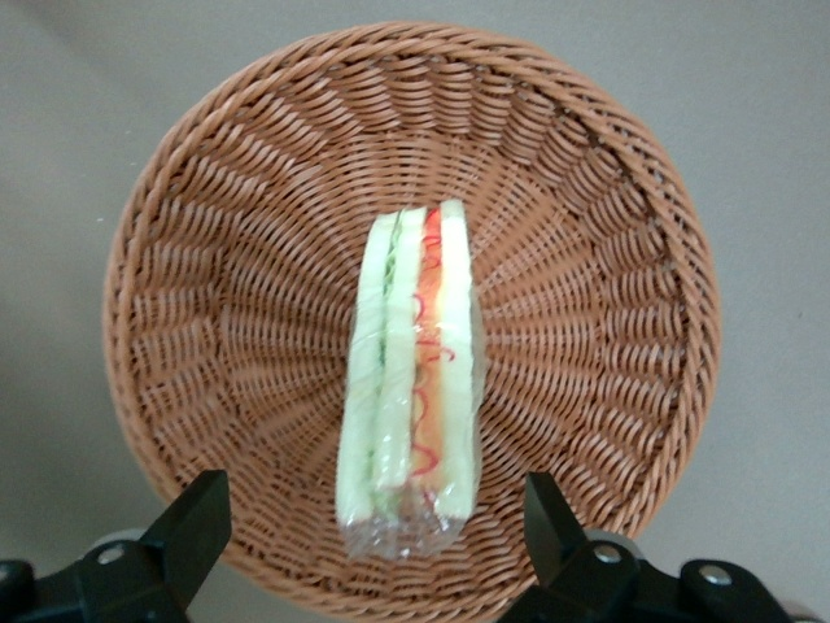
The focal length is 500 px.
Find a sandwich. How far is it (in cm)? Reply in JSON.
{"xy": [409, 364], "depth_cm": 19.5}
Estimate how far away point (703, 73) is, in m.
0.263
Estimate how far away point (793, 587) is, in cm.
30.6
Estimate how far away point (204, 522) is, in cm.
13.1
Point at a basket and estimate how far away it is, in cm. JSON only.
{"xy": [234, 260], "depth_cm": 28.1}
